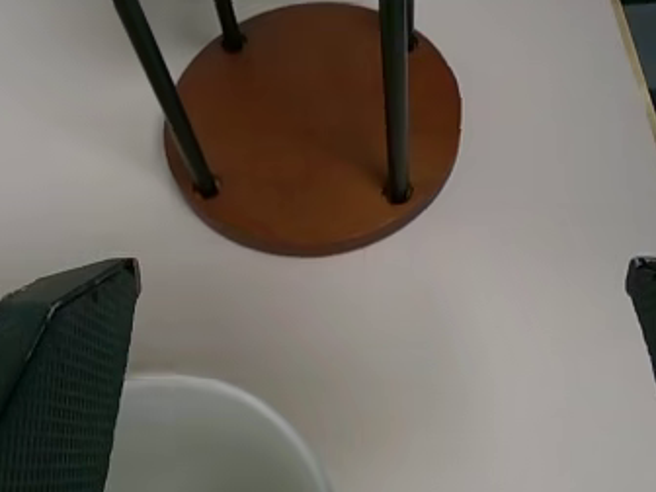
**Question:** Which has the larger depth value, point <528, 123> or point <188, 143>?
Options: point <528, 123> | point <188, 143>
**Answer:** point <528, 123>

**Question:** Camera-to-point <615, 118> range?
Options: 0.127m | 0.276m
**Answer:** 0.276m

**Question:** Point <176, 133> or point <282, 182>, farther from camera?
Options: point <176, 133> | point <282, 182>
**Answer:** point <282, 182>

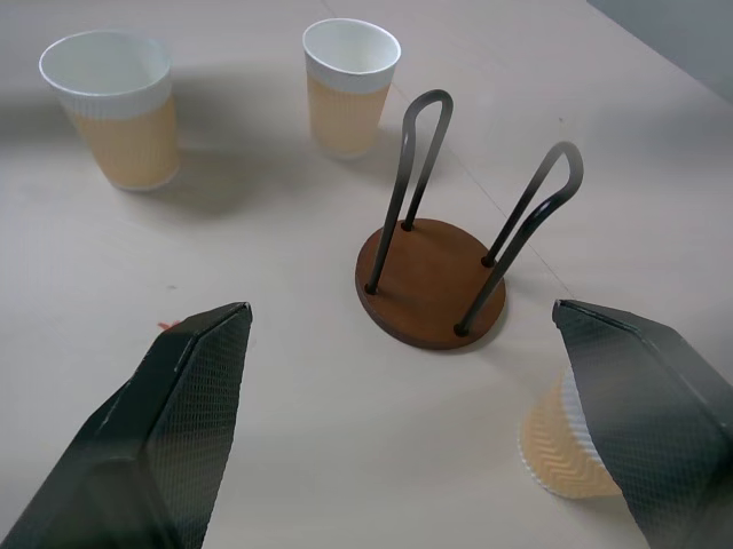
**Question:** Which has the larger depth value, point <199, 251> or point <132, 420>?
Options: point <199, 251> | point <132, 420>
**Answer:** point <199, 251>

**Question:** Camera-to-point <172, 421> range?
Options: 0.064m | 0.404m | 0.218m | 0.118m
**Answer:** 0.064m

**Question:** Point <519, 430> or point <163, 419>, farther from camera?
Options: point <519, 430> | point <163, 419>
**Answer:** point <519, 430>

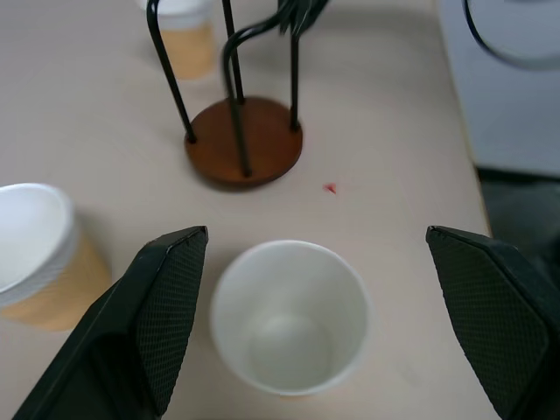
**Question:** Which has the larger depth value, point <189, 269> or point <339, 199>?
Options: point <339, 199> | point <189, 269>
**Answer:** point <339, 199>

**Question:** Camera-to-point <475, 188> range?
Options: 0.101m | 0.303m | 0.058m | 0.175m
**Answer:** 0.303m

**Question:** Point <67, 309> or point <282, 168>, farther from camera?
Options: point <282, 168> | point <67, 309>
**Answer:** point <282, 168>

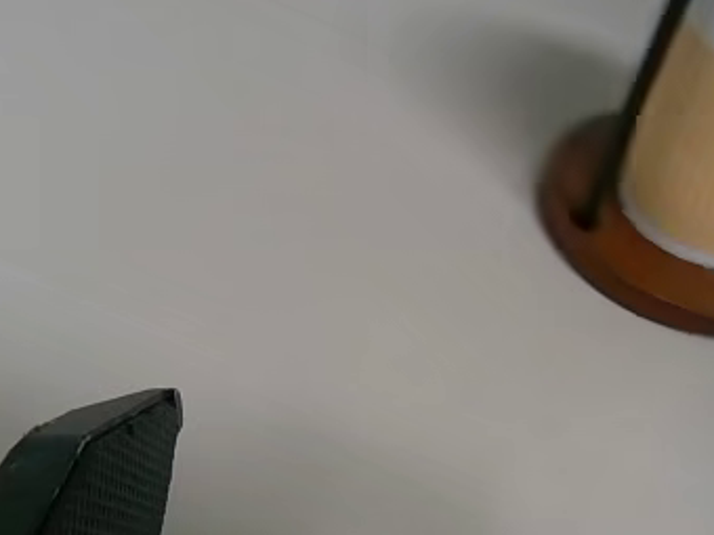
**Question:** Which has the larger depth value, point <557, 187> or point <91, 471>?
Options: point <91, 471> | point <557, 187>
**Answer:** point <557, 187>

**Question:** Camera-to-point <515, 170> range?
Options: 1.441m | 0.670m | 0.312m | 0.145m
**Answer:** 0.312m

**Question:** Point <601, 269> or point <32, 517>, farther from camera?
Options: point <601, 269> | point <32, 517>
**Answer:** point <601, 269>

